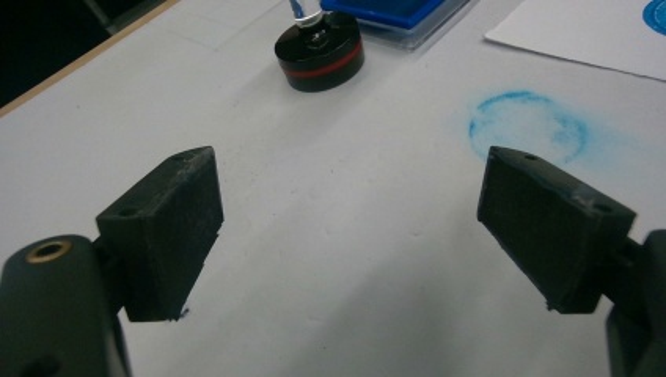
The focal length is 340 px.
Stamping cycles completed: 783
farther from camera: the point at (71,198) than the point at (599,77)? yes
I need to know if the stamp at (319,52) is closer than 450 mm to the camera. yes
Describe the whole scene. Two black gripper fingers reach over a white tabletop with a smudged blue ring on it. Beyond them are a round black stamp with a red stripe and part of a blue item with a clear plastic edge. A sheet of white paper with a blue mark lies at the upper right.
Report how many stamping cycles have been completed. 783 stamping cycles have been completed.
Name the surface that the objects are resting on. A white tabletop.
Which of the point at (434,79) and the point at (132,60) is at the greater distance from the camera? the point at (132,60)
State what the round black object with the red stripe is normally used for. It looks like a stamp, which is used to press inked marks onto paper.
